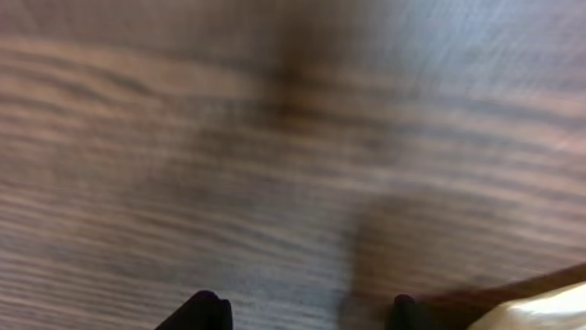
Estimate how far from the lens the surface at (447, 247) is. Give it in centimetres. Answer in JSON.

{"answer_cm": 13.2}

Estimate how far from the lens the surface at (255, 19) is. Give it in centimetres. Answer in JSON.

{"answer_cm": 12.3}

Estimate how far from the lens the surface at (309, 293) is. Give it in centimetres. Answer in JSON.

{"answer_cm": 14.3}

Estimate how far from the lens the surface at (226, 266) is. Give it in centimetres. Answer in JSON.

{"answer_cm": 14.5}

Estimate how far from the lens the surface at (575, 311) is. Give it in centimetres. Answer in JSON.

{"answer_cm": 13.1}

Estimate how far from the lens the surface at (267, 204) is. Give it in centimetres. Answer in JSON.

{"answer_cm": 13.7}

